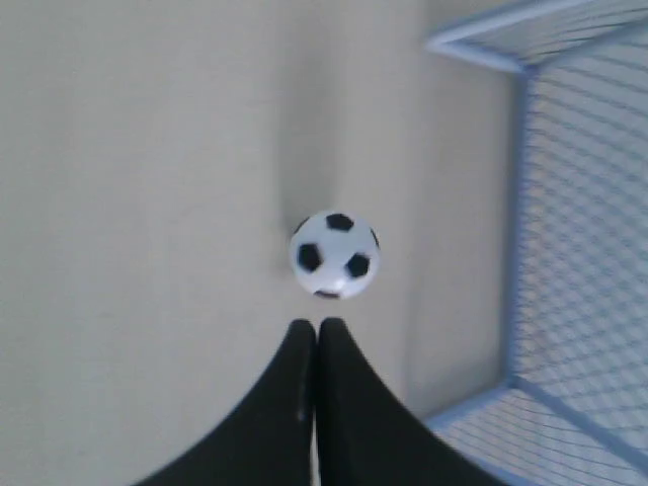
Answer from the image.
Is the point at <411, 78> nearer the camera than the goal at pixel <571, 234>, or is it the reverse?

the point at <411, 78>

Depth check: is the point at <36, 321> in front of the point at <434, 211> from the camera's point of view?

yep

Tell me the distance from the viewpoint to the point at <557, 310>. Use meters.

approximately 0.287 metres

How far into the scene is the point at <262, 443>, counting from the camera, in meters?

approximately 0.068 metres

